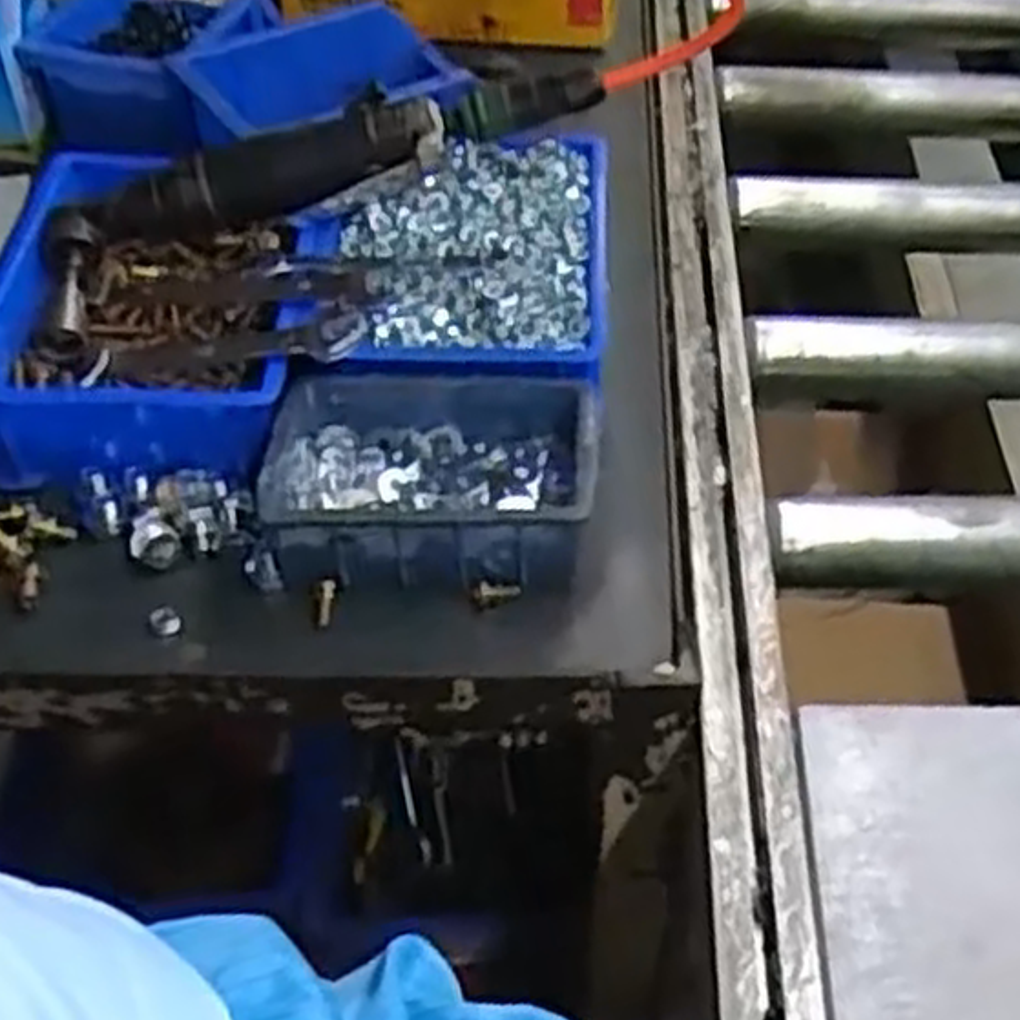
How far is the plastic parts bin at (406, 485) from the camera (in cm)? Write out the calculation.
Endpoints: (257, 478), (595, 487)
Real size ≈ 15.6 cm
Apparent size = sqrt((595 - 257)^2 + (487 - 478)^2) = 338 px
Focal length ≈ 1350 px
Distance from the camera = focal length * real size / apparent size = 1350 * 15.6 / 338 = 62.3 cm
